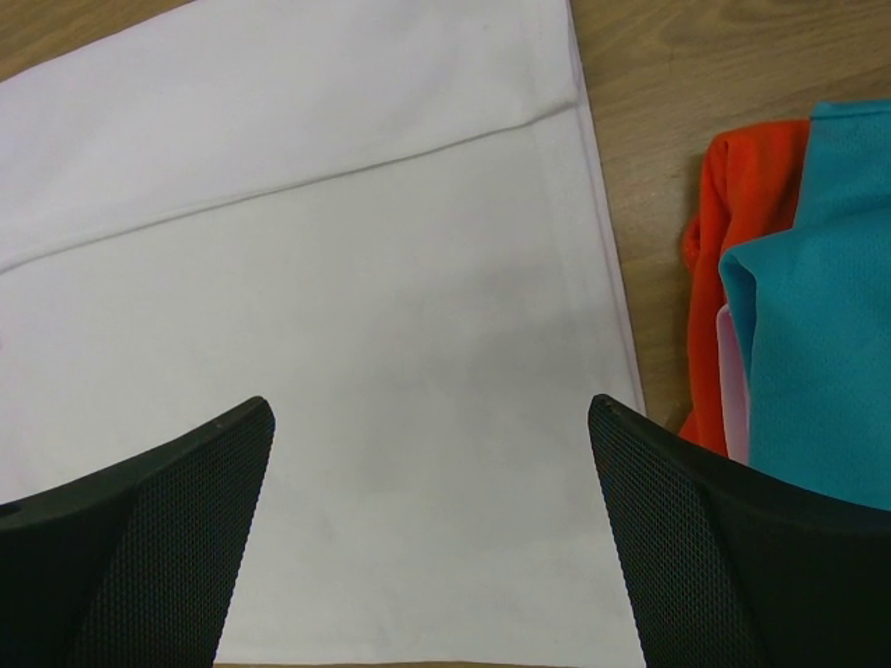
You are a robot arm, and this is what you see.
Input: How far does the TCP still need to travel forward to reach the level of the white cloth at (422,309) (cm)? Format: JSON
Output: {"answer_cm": 9.3}
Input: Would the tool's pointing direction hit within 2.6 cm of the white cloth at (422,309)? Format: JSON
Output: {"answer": false}
